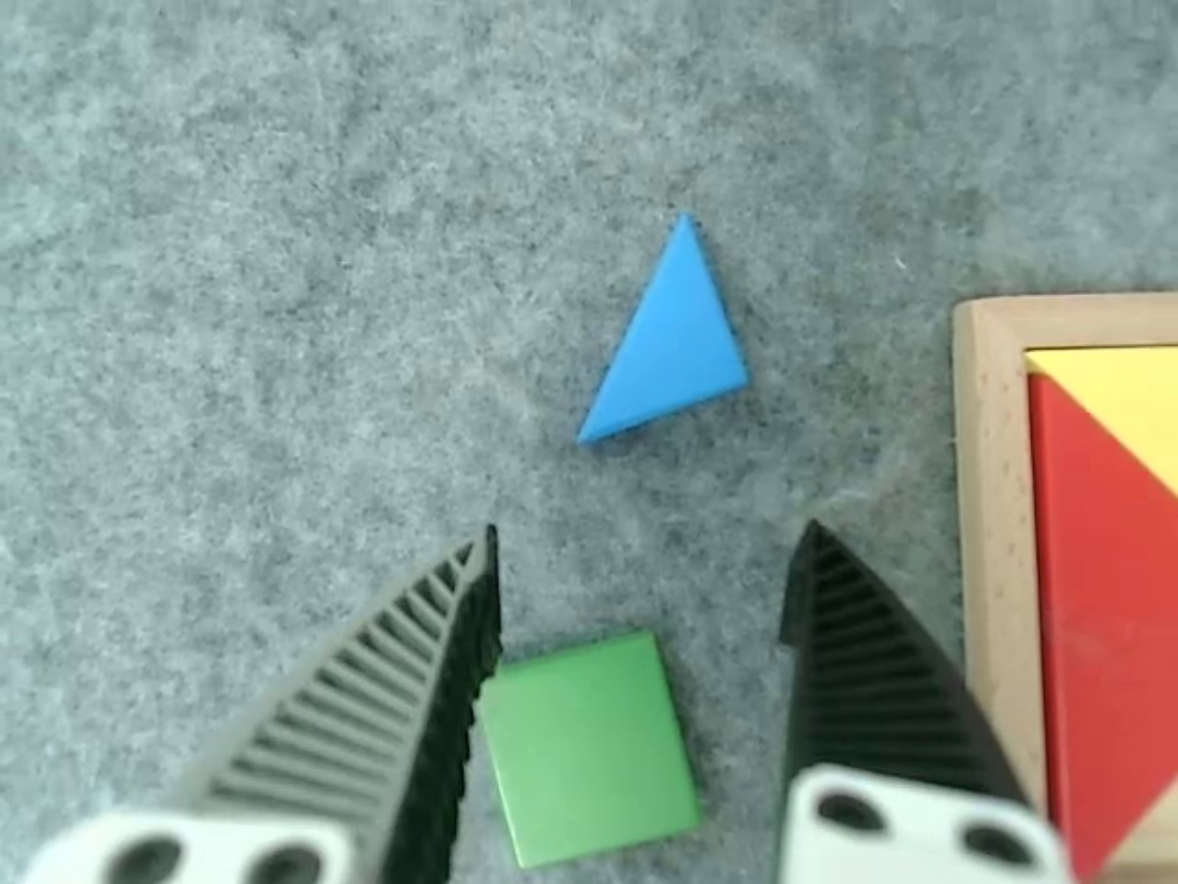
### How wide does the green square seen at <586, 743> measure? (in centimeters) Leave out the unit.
3.4

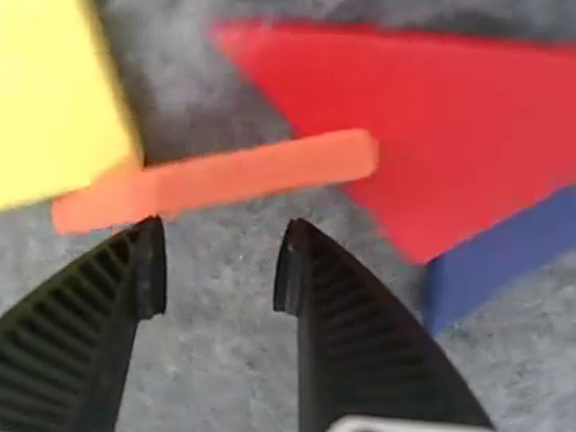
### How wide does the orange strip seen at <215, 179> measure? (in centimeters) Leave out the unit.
1.1

